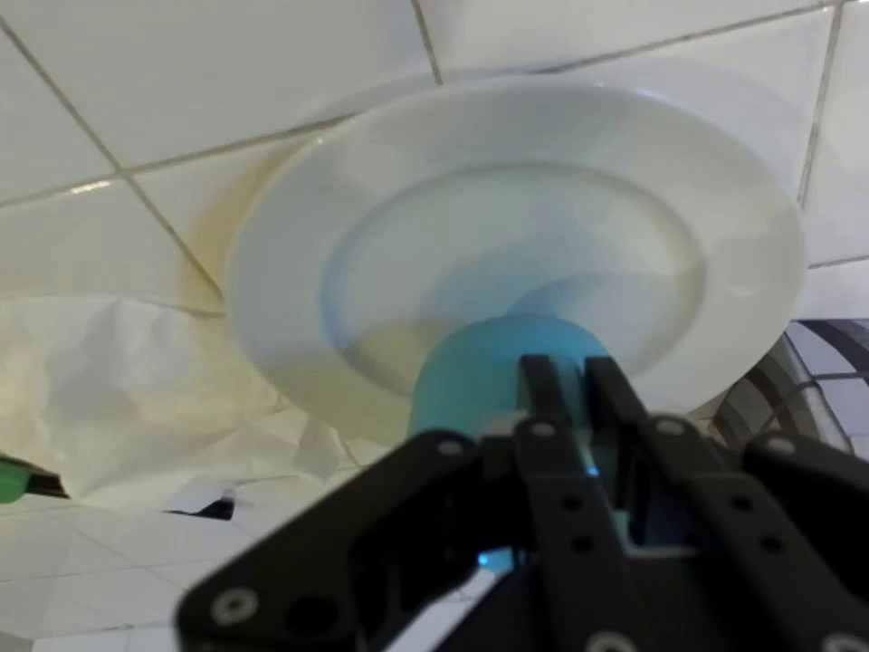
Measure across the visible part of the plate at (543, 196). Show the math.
Physical size ~ 19.5 cm
Opposite edges: (226, 285), (798, 223)
Apparent size = sqrt((798 - 226)**2 + (285 - 223)**2) = 575 px
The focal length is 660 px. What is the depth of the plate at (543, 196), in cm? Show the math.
Depth = focal length * physical size / apparent size = 660 * 19.5 / 575 = 22.4 cm
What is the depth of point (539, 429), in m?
0.128
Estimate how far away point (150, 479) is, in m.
0.304
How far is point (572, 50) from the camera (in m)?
0.187
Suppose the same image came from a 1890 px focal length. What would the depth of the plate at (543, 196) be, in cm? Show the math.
Depth = focal length * physical size / apparent size = 1890 * 19.5 / 575 = 64.1 cm
